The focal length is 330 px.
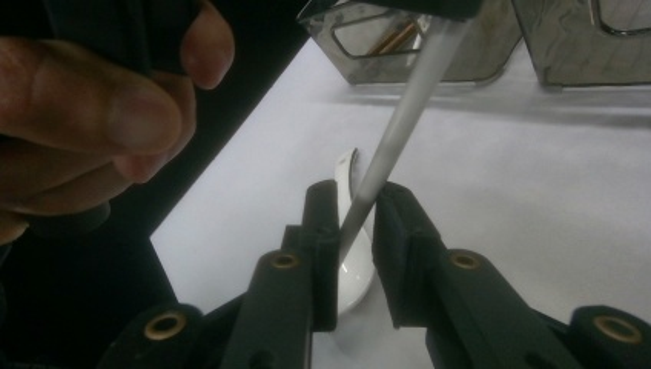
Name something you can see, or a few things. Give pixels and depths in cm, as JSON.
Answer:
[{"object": "white table", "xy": [538, 191], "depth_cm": 15.3}]

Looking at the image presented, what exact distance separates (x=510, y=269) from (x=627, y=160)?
65 millimetres

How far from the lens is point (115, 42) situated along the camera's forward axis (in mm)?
67

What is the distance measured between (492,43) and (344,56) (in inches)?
4.79

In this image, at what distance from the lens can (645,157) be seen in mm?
134

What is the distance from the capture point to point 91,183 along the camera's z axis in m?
0.10

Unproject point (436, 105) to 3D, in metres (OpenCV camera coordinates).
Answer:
(0.077, -0.054, 0.229)

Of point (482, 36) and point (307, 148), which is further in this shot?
point (307, 148)

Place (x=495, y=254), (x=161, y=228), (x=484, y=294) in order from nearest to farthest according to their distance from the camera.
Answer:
1. (x=484, y=294)
2. (x=495, y=254)
3. (x=161, y=228)

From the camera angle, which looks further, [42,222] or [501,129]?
[501,129]

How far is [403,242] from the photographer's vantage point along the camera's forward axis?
2.85 inches

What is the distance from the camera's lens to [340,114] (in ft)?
0.99

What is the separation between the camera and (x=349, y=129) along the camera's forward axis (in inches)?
10.95

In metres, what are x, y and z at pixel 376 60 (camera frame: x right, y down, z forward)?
(0.040, -0.096, 0.258)

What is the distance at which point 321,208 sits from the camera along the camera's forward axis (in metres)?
0.09

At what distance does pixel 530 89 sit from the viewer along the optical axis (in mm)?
187

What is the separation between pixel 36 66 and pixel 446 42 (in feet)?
0.27

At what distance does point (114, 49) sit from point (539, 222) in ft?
0.54
